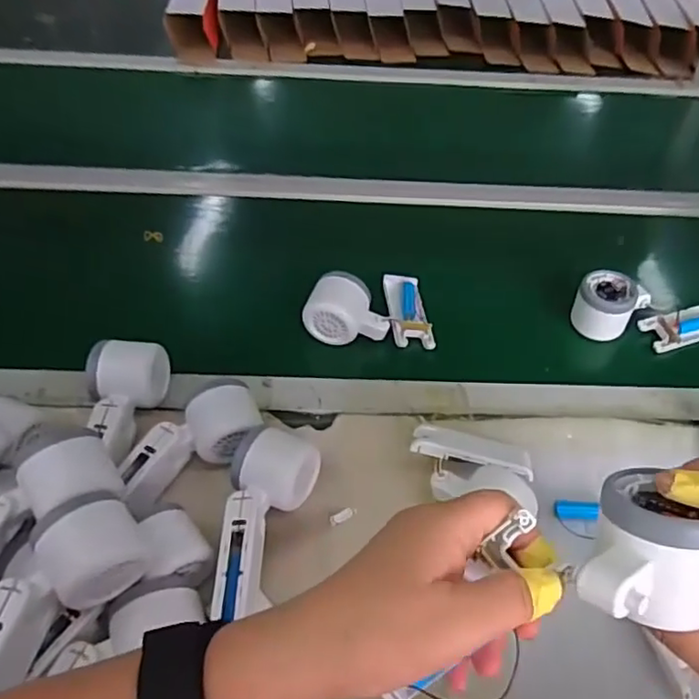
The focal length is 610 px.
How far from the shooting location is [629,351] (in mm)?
631

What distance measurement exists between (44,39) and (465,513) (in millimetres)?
1102

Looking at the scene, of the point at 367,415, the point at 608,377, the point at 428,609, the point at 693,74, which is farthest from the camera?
the point at 693,74

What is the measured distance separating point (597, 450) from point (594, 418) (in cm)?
4.6

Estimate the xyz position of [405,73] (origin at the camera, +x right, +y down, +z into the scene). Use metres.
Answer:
(0.096, -0.457, 1.028)

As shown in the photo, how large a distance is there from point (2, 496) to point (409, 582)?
0.315 m

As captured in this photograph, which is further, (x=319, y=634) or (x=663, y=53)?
(x=663, y=53)

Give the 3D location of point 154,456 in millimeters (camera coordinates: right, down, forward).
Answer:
(-152, 85, 490)

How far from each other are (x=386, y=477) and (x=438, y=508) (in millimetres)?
273

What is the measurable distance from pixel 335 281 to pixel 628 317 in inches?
11.90

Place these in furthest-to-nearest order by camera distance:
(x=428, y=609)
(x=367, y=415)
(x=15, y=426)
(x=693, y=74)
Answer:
(x=693, y=74) > (x=367, y=415) > (x=15, y=426) > (x=428, y=609)

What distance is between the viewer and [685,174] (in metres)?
0.999

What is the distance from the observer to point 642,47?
0.988 m

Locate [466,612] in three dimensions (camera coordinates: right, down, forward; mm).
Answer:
(45, 100, 223)

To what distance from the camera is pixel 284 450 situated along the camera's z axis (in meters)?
0.467

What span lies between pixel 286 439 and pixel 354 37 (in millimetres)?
800

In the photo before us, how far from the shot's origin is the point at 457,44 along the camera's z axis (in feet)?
3.394

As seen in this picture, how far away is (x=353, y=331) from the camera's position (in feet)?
1.964

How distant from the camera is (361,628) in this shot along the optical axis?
0.220 meters

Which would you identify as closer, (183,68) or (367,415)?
(367,415)

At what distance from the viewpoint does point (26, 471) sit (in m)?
0.424

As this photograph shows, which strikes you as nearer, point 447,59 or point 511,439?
point 511,439

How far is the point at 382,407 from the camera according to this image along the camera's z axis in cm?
56.1
